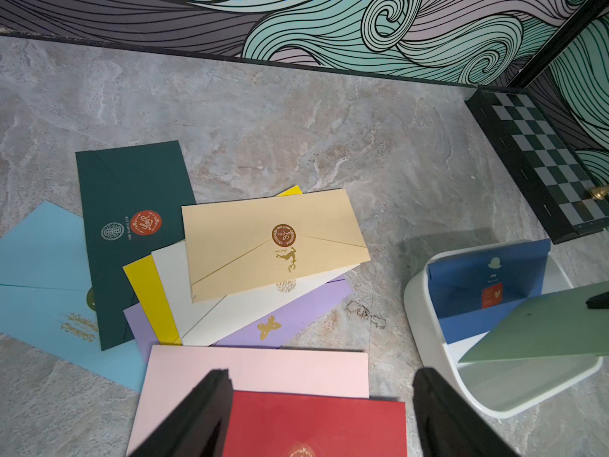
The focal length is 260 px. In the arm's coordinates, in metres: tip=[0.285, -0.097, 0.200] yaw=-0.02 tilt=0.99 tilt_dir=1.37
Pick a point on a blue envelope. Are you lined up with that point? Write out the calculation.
Blue envelope: pixel (26, 284)
Where the gripper would land if lowered vertically: (271, 379)
Offset right in the image ≈ -0.241 m
Offset up in the image ≈ 0.075 m
Image right, in the arm's axes = (cos(yaw), sin(yaw)) = (cos(-0.02), sin(-0.02)) = (1.000, -0.020)
Image up, in the arm's axes = (-sin(yaw), cos(yaw)) = (0.020, 1.000)
Move = offset right * image right + offset up * image up = -0.241 * (1.000, -0.020) + 0.075 * (0.020, 1.000) = (-0.239, 0.080) m
Goal = tip + move = (0.285, -0.097) + (-0.239, 0.080) = (0.046, -0.017) m
Distance to move = sqrt((-0.239)^2 + 0.080^2) = 0.252 m
Lined up (within 0.02 m)? 0.252 >= 0.02, so no
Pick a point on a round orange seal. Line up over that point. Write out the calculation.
Round orange seal: pixel (145, 222)
Where the gripper would land if lowered vertically: (271, 379)
Offset right in the image ≈ -0.156 m
Offset up in the image ≈ 0.146 m
Image right, in the arm's axes = (cos(yaw), sin(yaw)) = (cos(-0.02), sin(-0.02)) = (1.000, -0.020)
Image up, in the arm's axes = (-sin(yaw), cos(yaw)) = (0.020, 1.000)
Move = offset right * image right + offset up * image up = -0.156 * (1.000, -0.020) + 0.146 * (0.020, 1.000) = (-0.153, 0.149) m
Goal = tip + move = (0.285, -0.097) + (-0.153, 0.149) = (0.132, 0.052) m
Distance to move = sqrt((-0.153)^2 + 0.149^2) = 0.214 m
Already lined up (within 0.02 m)? 0.214 >= 0.02, so no
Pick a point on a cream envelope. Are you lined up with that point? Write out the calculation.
Cream envelope: pixel (262, 242)
Where the gripper would land if lowered vertically: (271, 379)
Offset right in the image ≈ -0.026 m
Offset up in the image ≈ 0.141 m
Image right, in the arm's axes = (cos(yaw), sin(yaw)) = (cos(-0.02), sin(-0.02)) = (1.000, -0.020)
Image up, in the arm's axes = (-sin(yaw), cos(yaw)) = (0.020, 1.000)
Move = offset right * image right + offset up * image up = -0.026 * (1.000, -0.020) + 0.141 * (0.020, 1.000) = (-0.023, 0.142) m
Goal = tip + move = (0.285, -0.097) + (-0.023, 0.142) = (0.262, 0.045) m
Distance to move = sqrt((-0.023)^2 + 0.142^2) = 0.144 m
Lined up (within 0.02 m)? 0.144 >= 0.02, so no
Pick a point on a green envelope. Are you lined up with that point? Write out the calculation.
Green envelope: pixel (135, 181)
Where the gripper would land if lowered vertically: (271, 379)
Offset right in the image ≈ -0.181 m
Offset up in the image ≈ 0.194 m
Image right, in the arm's axes = (cos(yaw), sin(yaw)) = (cos(-0.02), sin(-0.02)) = (1.000, -0.020)
Image up, in the arm's axes = (-sin(yaw), cos(yaw)) = (0.020, 1.000)
Move = offset right * image right + offset up * image up = -0.181 * (1.000, -0.020) + 0.194 * (0.020, 1.000) = (-0.177, 0.198) m
Goal = tip + move = (0.285, -0.097) + (-0.177, 0.198) = (0.108, 0.101) m
Distance to move = sqrt((-0.177)^2 + 0.198^2) = 0.266 m
Lined up (within 0.02 m)? 0.266 >= 0.02, so no
